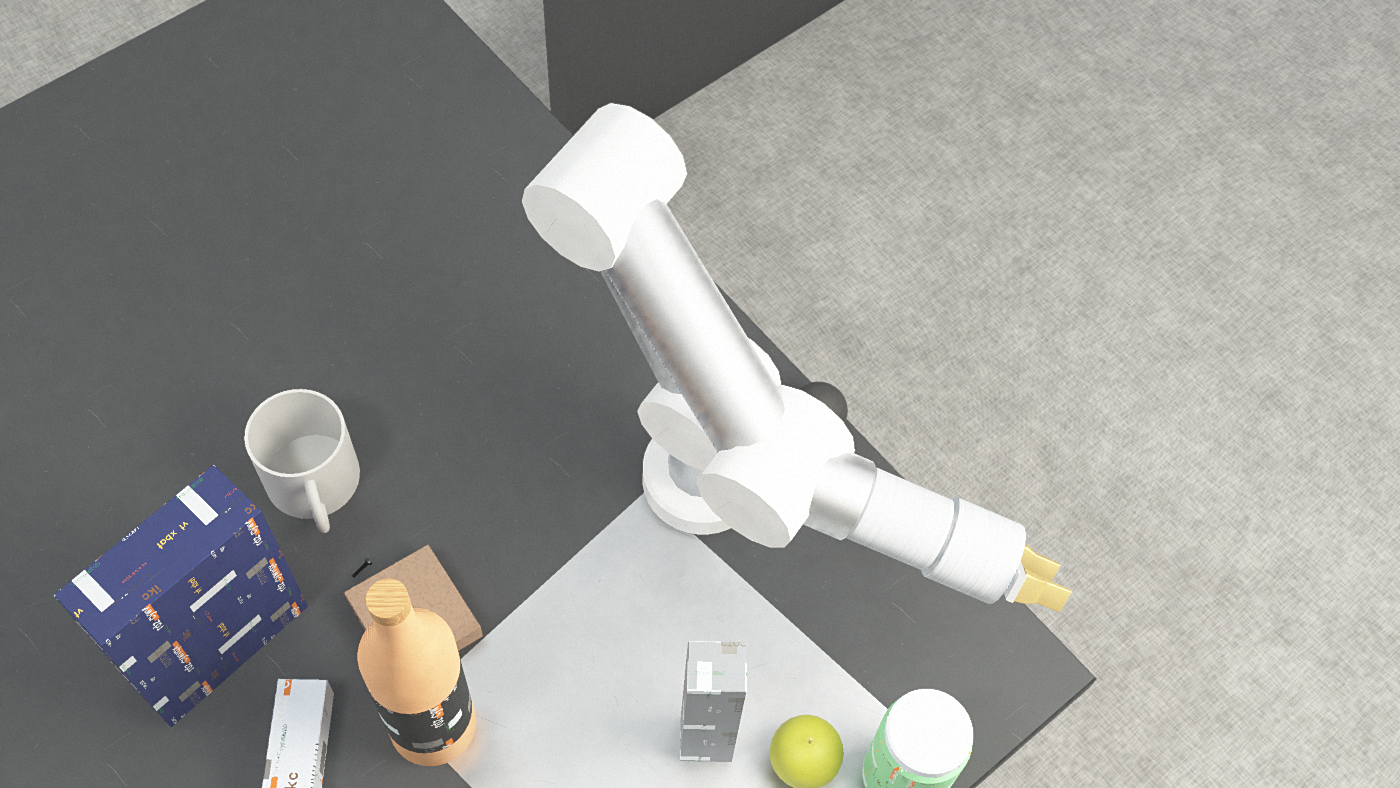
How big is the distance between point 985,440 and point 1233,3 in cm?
101.0

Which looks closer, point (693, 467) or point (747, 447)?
point (747, 447)

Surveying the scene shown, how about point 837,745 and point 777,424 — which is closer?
point 777,424

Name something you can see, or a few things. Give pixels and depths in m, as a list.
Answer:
- box (187,595): 1.251 m
- mug (299,447): 1.514 m

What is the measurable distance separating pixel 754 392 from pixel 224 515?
434mm

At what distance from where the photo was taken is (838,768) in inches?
53.10

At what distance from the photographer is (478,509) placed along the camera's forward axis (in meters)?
1.494

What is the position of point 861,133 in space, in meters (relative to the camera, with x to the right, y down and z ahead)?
(0.265, -0.428, 2.590)

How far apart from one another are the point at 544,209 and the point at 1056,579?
4.180ft

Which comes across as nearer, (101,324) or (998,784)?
(101,324)

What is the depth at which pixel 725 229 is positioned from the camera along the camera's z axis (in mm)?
2487

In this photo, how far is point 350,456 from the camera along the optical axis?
1459 millimetres

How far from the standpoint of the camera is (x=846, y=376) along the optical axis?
236.7 centimetres

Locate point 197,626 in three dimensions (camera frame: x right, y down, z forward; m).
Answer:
(-0.414, 0.191, 1.298)

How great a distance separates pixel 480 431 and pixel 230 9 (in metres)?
0.617

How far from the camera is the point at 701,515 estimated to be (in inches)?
57.52

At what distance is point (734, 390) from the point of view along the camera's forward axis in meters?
1.193

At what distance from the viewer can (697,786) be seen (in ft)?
4.510
